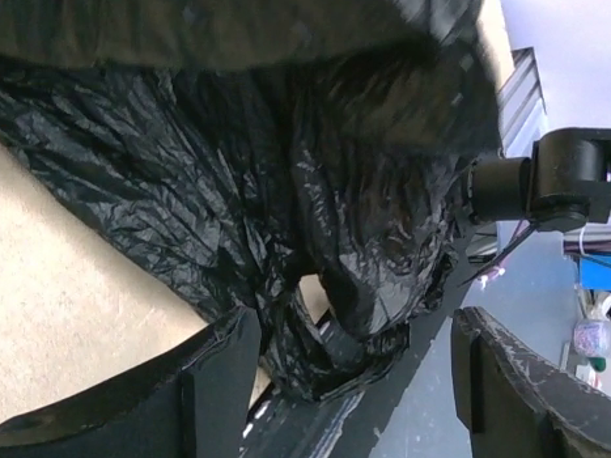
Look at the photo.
Depth estimate for the surface at (365, 364), please. Answer in meters. -> 0.406m.
Do you think the surface at (5, 49) or the surface at (291, 131) is closer to the camera? -> The surface at (5, 49).
Is the distance from the camera to the surface at (123, 258) greater than the distance to the surface at (213, 397)? -> Yes.
Could you estimate how far the surface at (411, 191) is from the camera in meters? -> 0.276m.
distance from camera to the surface at (114, 291) in meters? -> 0.277m.
